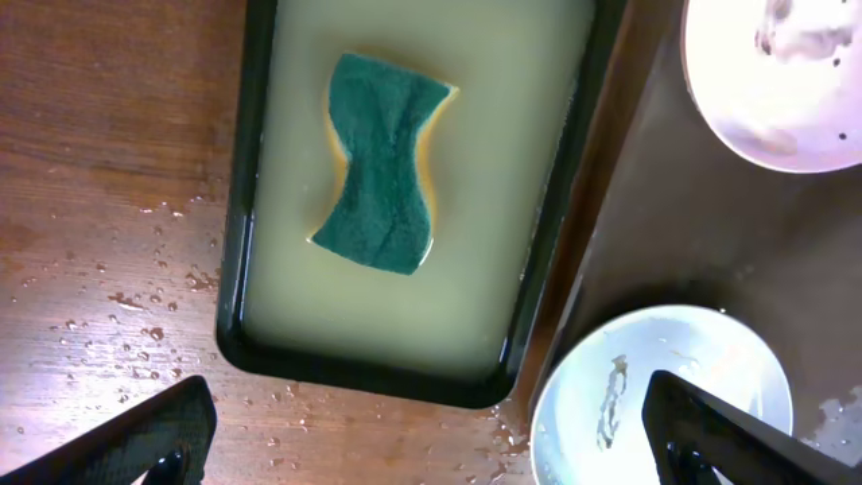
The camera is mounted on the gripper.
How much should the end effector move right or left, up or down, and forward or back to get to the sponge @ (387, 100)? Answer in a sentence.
I'd say 26 mm left, 36 mm up and 189 mm forward.

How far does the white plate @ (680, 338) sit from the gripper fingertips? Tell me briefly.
About 283 mm.

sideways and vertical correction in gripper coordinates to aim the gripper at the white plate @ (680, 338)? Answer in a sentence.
To line the gripper up with the white plate @ (680, 338) in its own frame, it should move 178 mm right and 127 mm down.

